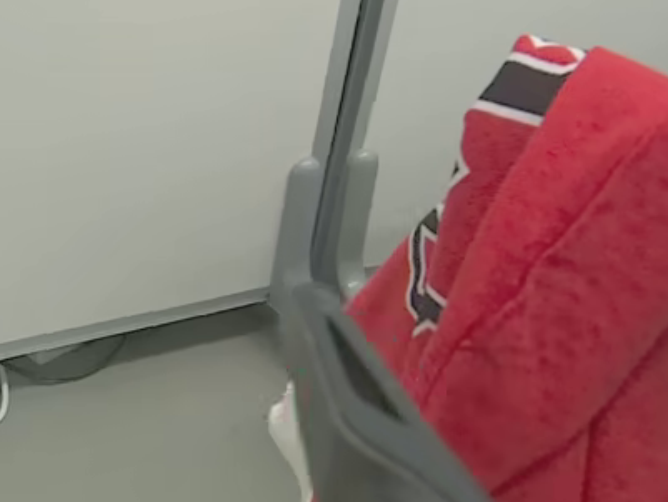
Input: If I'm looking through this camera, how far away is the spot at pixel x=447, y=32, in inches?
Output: 36.7 in
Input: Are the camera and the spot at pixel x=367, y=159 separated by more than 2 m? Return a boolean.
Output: false
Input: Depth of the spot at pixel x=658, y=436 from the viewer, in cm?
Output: 20.3 cm
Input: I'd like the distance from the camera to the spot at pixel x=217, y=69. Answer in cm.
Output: 77.5 cm
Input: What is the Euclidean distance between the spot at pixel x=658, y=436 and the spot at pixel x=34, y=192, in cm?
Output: 62.3 cm
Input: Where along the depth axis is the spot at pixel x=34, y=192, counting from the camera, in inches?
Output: 28.0 in
